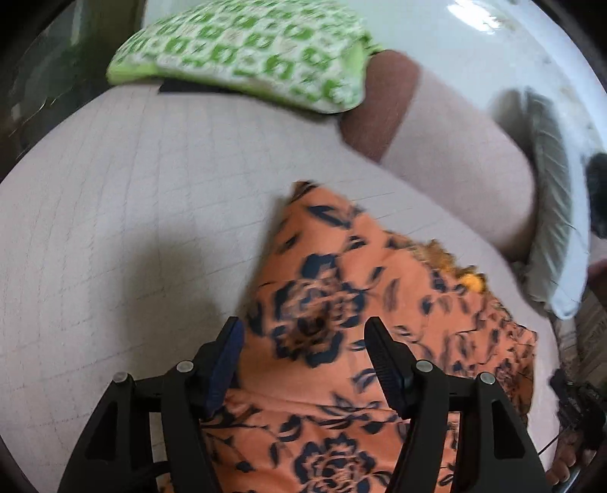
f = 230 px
Q: Give the range difference of the spot at pixel (346, 190) relative to the spot at pixel (398, 350).
A: From the camera, the spot at pixel (346, 190) is more distant than the spot at pixel (398, 350) by 19.5 centimeters.
Q: Give the range difference of the spot at pixel (167, 253) relative to the spot at pixel (332, 412).
A: From the camera, the spot at pixel (167, 253) is more distant than the spot at pixel (332, 412) by 2.6 centimeters.
Q: Give the range difference of the spot at pixel (112, 282) relative to the spot at pixel (207, 364).
A: From the camera, the spot at pixel (112, 282) is more distant than the spot at pixel (207, 364) by 6.2 centimeters.
Q: So how far away from us is the spot at pixel (249, 118) in this picture?
A: The spot at pixel (249, 118) has a depth from the camera of 27.1 centimeters.
Q: how far apart the spot at pixel (207, 364) and the spot at pixel (398, 350)
A: distance from the spot at pixel (207, 364) to the spot at pixel (398, 350) is roughly 7.4 centimeters
